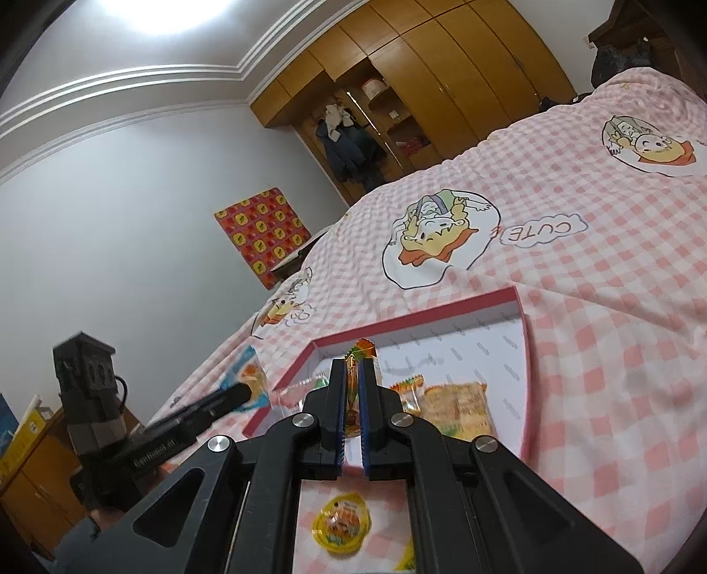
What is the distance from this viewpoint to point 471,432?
0.412ft

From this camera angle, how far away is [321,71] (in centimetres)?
209.6

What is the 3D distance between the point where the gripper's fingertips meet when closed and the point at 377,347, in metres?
0.205

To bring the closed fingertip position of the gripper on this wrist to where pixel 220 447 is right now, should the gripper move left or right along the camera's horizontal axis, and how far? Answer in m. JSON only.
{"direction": "left", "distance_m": 0.039}

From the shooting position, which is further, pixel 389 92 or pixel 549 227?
pixel 389 92

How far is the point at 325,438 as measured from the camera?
7.3cm

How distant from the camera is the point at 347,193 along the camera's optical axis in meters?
3.417

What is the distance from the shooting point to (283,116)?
2.701 meters

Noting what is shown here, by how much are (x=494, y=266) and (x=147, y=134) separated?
266.5 centimetres

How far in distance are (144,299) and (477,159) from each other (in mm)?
1867

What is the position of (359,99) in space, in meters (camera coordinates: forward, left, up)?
(2.566, -0.055, 2.300)

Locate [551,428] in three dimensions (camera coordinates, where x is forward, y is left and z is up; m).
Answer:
(0.119, -0.120, -0.081)

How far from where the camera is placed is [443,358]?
0.812 ft

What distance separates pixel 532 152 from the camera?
1.456ft

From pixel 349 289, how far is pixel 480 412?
0.463 m

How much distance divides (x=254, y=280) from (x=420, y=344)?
2017 millimetres

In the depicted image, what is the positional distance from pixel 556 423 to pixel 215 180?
2572 mm

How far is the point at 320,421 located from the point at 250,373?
0.524 ft

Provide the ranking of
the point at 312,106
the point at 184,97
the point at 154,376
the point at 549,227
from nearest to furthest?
the point at 549,227
the point at 154,376
the point at 184,97
the point at 312,106

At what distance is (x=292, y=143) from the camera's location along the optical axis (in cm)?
300.0

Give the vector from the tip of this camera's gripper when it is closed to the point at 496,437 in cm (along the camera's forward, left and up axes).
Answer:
(1.5, -9.3, -5.7)

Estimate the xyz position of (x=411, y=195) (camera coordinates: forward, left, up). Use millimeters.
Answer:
(685, -154, 271)

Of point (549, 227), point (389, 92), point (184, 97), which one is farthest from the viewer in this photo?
point (389, 92)

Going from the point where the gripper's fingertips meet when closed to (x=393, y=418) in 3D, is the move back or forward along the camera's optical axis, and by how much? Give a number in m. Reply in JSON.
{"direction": "back", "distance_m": 0.051}

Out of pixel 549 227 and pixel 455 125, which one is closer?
pixel 549 227

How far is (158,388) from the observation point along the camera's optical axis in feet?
4.233
